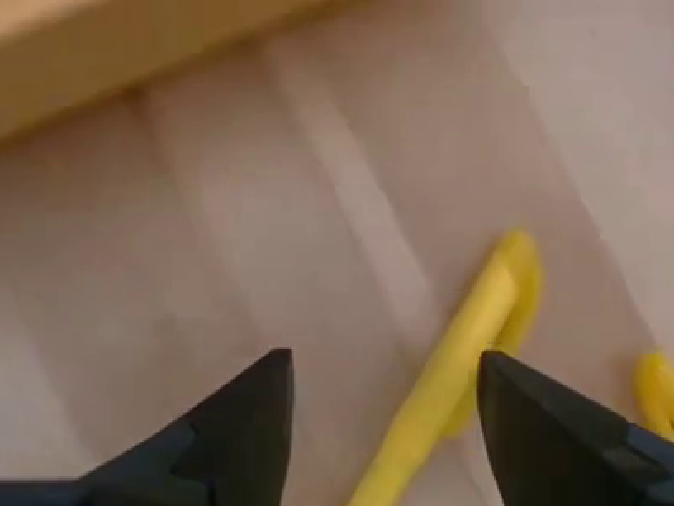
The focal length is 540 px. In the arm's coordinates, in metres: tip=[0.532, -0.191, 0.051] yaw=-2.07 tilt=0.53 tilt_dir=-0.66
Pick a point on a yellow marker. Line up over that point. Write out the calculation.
Yellow marker: at (494, 315)
Going straight down, the gripper lands at: (360, 388)
Offset right in the picture ≈ 0.034 m
Offset up in the picture ≈ 0.020 m
Picture right, in the arm's axes = (cos(yaw), sin(yaw)) = (cos(-2.07), sin(-2.07)) = (-0.479, -0.878)
Picture up, in the arm's axes = (-sin(yaw), cos(yaw)) = (0.878, -0.479)
Move = offset right * picture right + offset up * picture up = 0.034 * (-0.479, -0.878) + 0.020 * (0.878, -0.479) = (0.001, -0.039) m
Goal = tip + move = (0.532, -0.191) + (0.001, -0.039) = (0.533, -0.230) m
Distance to move = sqrt(0.001^2 + (-0.039)^2) = 0.039 m
Lined up before moving (within 0.02 m)? 0.039 >= 0.02, so no
